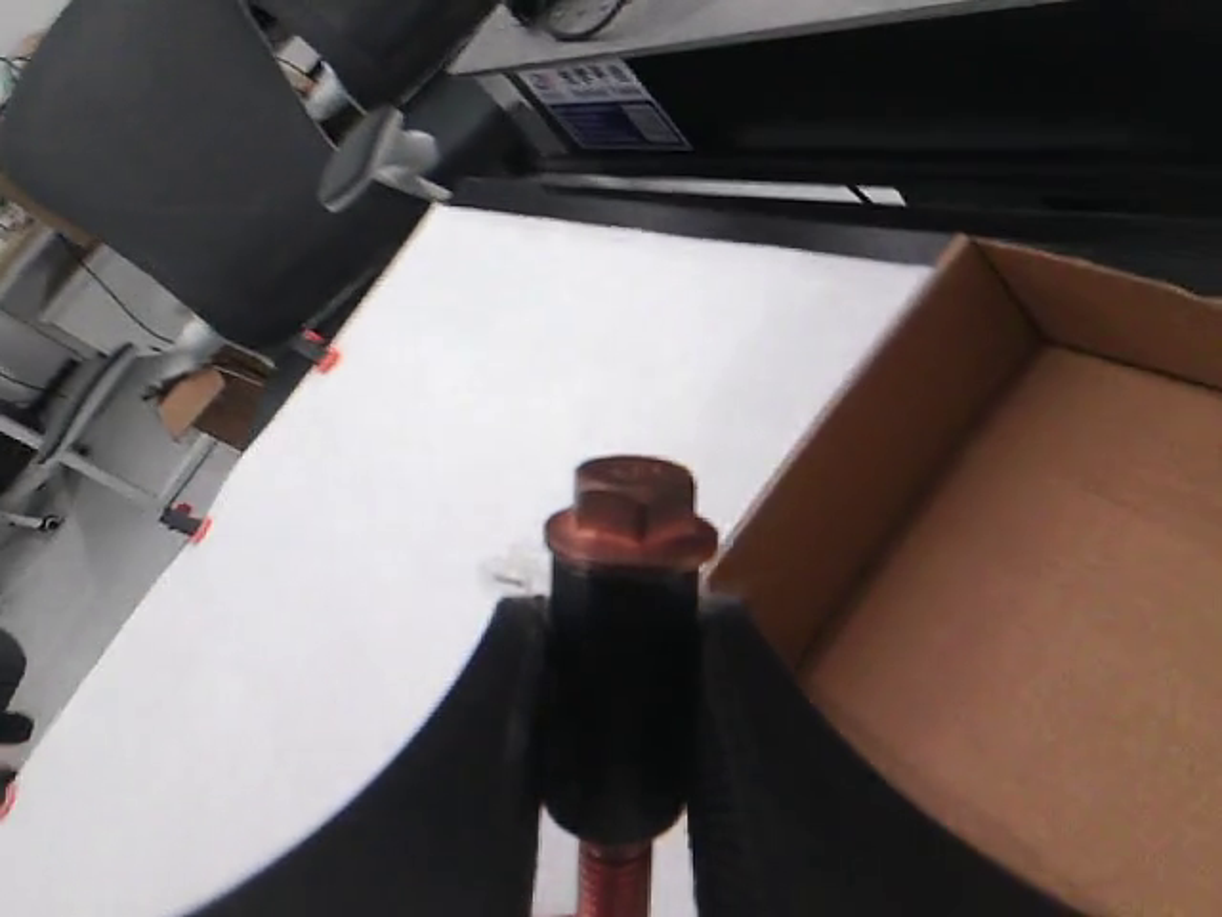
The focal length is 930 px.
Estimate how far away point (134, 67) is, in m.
1.271
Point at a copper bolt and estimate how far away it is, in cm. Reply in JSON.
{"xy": [634, 520], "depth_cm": 10.1}
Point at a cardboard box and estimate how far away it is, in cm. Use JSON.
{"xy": [978, 564], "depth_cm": 25.9}
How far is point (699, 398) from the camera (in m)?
0.376
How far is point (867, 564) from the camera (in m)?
0.279
